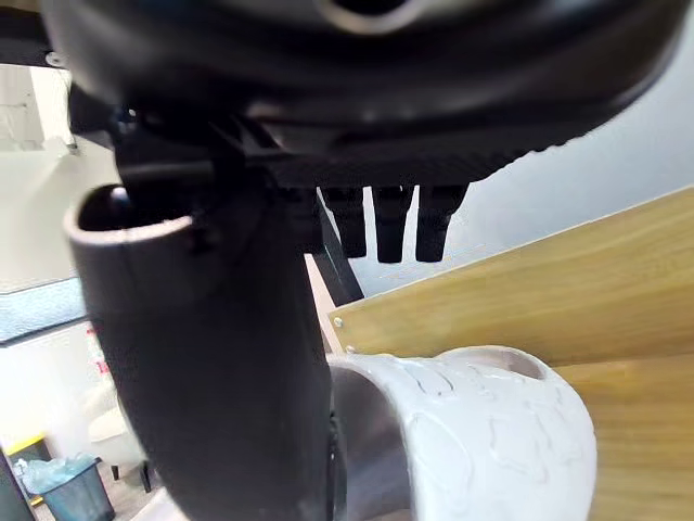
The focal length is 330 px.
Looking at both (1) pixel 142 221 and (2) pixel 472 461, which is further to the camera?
(2) pixel 472 461

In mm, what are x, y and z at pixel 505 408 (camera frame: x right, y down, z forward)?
(43, 42, 95)

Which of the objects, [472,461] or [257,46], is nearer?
[257,46]

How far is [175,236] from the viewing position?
0.154 ft

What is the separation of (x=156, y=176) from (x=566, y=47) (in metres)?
0.061

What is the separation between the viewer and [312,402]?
0.230 feet

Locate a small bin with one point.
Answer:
(76, 488)

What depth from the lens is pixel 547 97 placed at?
0.154 ft

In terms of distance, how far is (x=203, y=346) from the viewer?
0.052 metres

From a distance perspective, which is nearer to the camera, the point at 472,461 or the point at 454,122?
the point at 454,122

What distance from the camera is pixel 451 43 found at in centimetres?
4.2

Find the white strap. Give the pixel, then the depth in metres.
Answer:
(488, 433), 0.084 metres

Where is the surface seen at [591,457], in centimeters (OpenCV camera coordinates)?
(7.7, 6.4, 10.7)

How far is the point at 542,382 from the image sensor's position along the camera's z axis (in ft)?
0.383

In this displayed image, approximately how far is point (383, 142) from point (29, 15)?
27.7 centimetres

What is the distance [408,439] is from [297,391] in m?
0.028

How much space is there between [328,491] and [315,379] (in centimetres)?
3.4

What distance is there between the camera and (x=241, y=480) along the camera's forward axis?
63 millimetres

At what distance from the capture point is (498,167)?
65 mm
